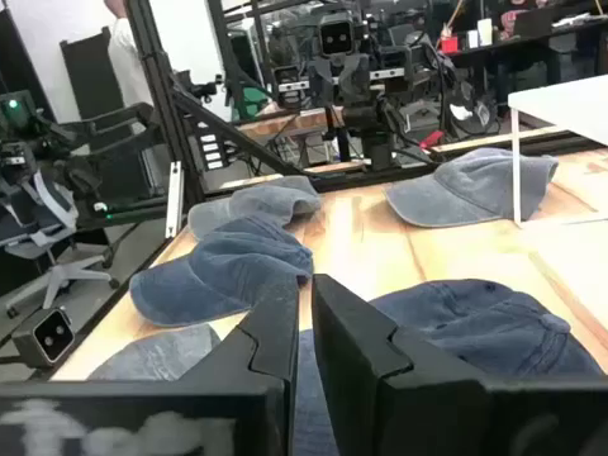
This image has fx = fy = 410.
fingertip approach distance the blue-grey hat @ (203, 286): 31.5 centimetres.
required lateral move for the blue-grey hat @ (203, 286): Left.
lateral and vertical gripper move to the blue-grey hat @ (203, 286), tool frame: 9.0 centimetres left and 17.1 centimetres down.
